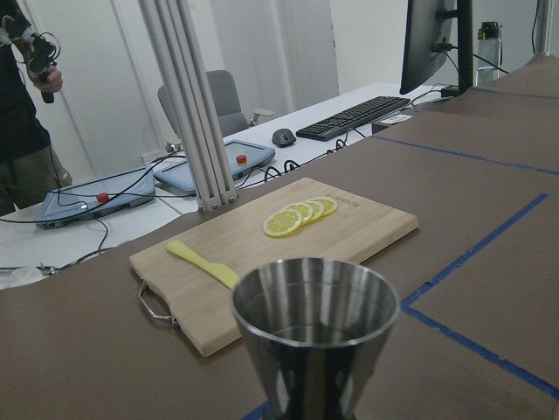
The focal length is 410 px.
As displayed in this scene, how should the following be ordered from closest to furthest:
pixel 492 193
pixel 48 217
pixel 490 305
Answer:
1. pixel 490 305
2. pixel 492 193
3. pixel 48 217

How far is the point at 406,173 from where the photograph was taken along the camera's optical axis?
73.5 cm

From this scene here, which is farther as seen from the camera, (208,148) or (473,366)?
(208,148)

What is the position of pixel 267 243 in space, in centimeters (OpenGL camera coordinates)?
(-1.6, -4.1, -53.6)

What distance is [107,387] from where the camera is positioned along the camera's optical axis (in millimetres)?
376

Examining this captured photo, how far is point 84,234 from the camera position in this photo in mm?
880

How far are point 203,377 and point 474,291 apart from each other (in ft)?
0.970

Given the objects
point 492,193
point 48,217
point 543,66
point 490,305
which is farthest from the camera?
point 543,66

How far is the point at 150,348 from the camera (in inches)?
16.35

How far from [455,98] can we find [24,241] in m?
1.170

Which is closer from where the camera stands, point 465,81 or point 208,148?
point 208,148

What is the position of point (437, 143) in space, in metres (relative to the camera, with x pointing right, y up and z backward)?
(0.331, 0.144, -0.856)

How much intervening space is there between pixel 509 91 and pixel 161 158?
3.382 ft

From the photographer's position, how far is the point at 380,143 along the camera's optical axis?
0.896 m

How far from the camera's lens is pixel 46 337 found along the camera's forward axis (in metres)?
0.446

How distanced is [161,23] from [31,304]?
0.407 meters

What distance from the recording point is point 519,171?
0.690 m

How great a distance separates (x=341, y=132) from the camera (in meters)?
1.310

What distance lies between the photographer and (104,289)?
516 millimetres

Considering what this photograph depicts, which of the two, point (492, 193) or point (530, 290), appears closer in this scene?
point (530, 290)

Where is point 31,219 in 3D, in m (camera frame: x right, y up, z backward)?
(-0.605, -0.016, -0.986)

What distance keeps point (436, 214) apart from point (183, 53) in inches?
17.28

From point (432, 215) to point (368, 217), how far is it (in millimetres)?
100
